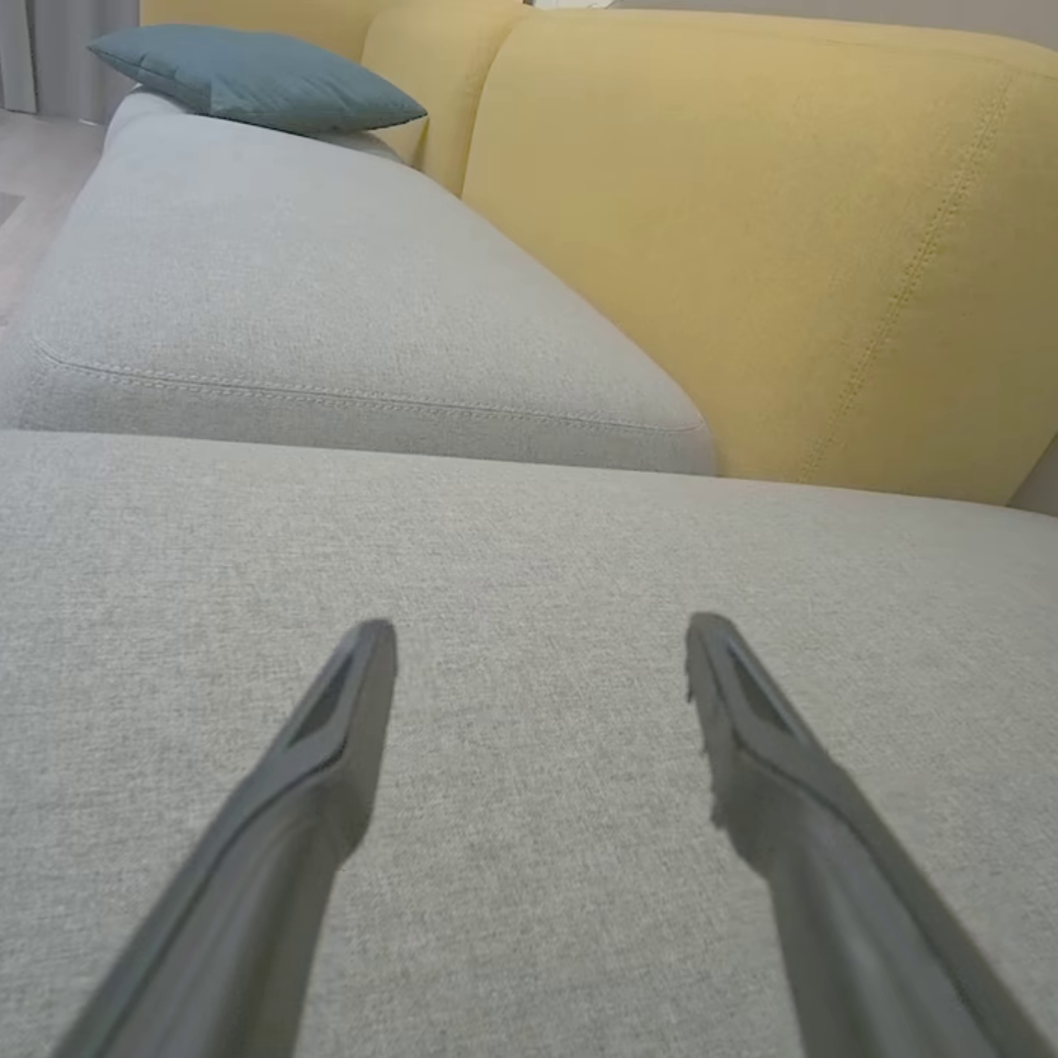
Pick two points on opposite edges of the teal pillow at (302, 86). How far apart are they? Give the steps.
Actual span ≈ 66.0 cm
Edge pixels: (91, 44), (424, 111)
Span in pixels = sqrt((424 - 91)^2 + (111 - 44)^2) = 340 px
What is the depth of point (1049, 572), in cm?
43.5
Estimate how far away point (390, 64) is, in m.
1.934
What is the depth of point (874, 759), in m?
0.242
